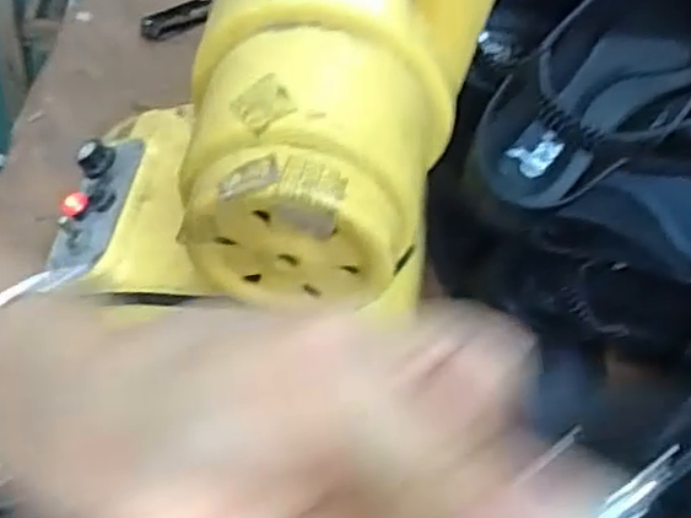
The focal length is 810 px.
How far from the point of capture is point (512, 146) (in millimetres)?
409

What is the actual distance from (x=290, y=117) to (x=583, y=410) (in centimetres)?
28.1

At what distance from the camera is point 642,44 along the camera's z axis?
45.5 centimetres

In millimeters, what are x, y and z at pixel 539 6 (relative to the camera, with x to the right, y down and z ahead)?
(114, -147, 491)

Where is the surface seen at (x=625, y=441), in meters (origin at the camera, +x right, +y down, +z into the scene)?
(0.167, 0.110, 0.479)

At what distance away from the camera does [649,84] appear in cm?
44.8

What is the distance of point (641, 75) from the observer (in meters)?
0.449

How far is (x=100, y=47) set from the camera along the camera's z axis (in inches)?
23.86

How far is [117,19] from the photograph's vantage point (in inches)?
24.49

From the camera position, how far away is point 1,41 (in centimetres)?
121.0

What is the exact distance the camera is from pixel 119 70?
0.589 meters

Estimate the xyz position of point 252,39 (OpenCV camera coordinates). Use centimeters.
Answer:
(-4.0, -9.4, 36.1)

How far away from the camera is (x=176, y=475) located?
156 mm
